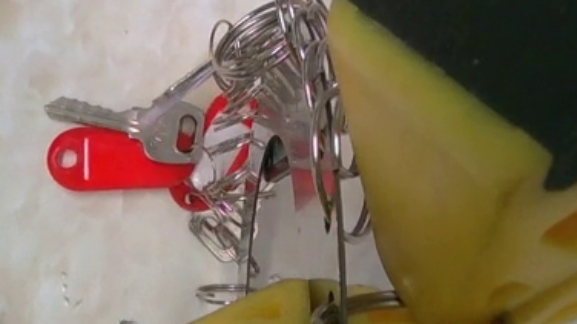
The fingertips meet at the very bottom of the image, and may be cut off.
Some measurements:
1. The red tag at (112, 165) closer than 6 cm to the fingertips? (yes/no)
No.
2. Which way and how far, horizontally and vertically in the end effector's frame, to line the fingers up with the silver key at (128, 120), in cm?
Left: 6.8 cm and down: 2.8 cm.
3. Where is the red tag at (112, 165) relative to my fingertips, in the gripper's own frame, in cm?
Left: 7.1 cm, down: 3.8 cm and forward: 9.9 cm.
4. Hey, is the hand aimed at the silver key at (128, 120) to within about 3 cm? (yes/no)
No.
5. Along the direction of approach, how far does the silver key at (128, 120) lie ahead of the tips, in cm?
Around 11.2 cm.
